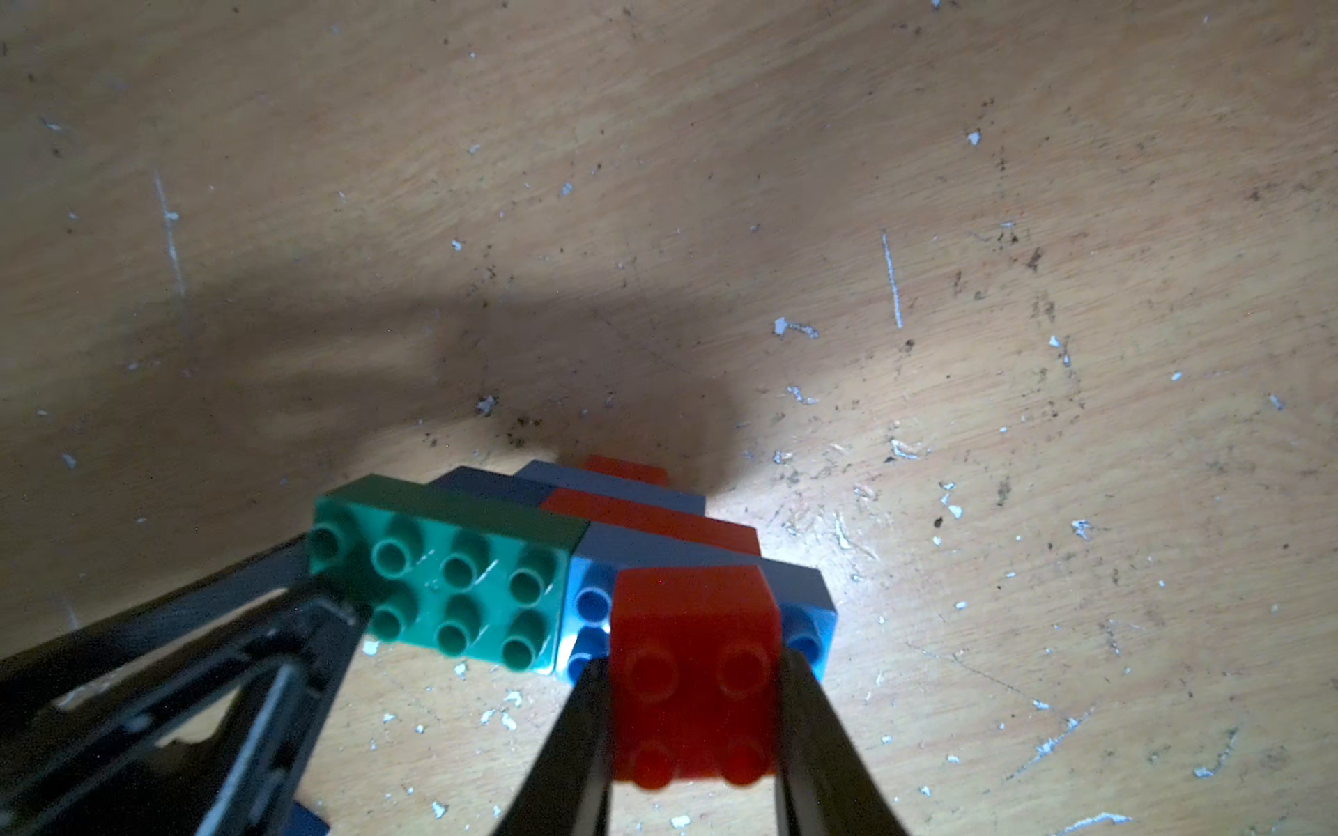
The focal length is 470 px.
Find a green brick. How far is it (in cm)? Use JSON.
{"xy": [457, 564], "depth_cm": 10.8}
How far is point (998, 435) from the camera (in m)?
0.17
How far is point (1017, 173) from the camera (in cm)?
15.9
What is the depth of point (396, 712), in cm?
20.9
